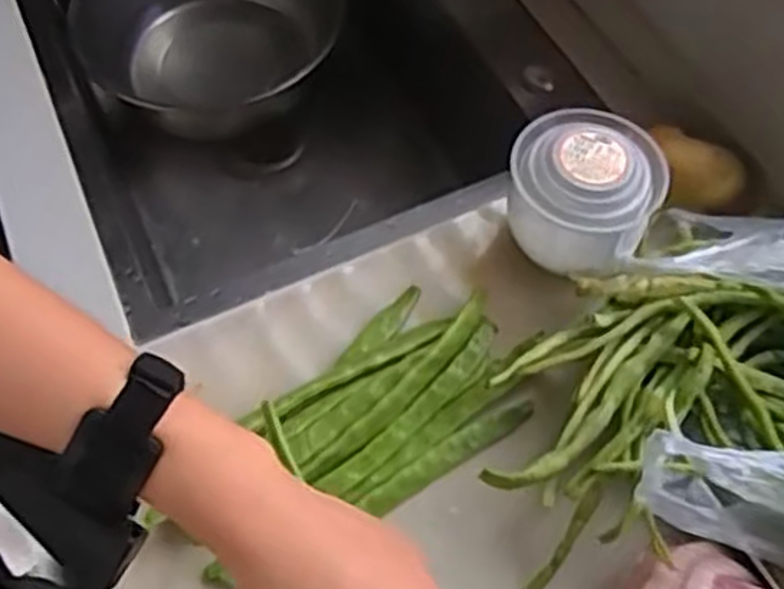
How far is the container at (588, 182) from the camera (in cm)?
64.4
